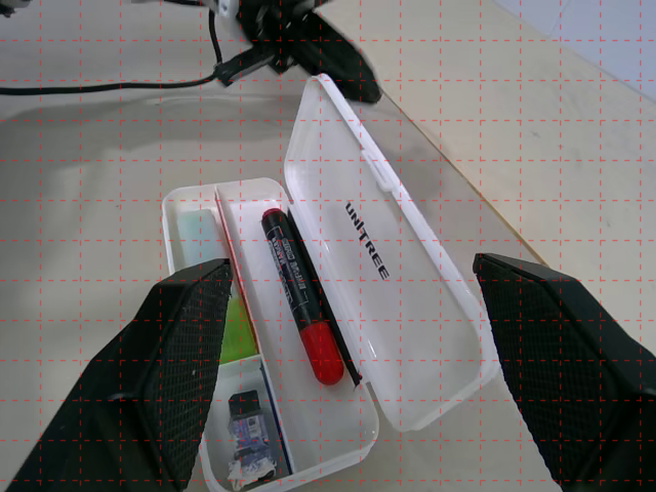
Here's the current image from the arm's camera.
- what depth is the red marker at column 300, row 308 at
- Maybe 22.5 cm.
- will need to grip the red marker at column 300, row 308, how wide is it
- Maybe 1.7 cm.
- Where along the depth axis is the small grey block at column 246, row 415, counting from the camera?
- Somewhere near 18.5 cm.
